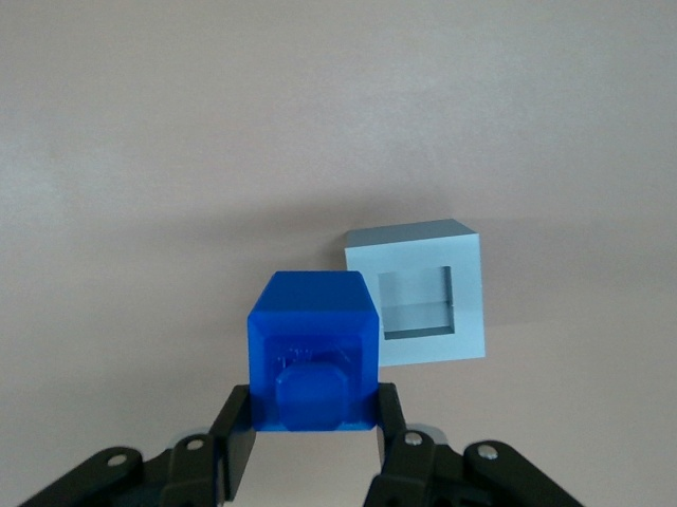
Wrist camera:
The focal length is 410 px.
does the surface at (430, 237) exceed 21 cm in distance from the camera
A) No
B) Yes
B)
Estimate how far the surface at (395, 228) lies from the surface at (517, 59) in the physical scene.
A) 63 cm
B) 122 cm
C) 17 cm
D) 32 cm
C)
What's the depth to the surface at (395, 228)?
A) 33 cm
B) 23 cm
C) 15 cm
A)
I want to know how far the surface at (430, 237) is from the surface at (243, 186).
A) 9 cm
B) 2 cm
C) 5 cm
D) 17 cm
D)
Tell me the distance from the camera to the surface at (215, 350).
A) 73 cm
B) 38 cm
B)
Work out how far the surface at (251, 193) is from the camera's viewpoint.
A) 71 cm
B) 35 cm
B)
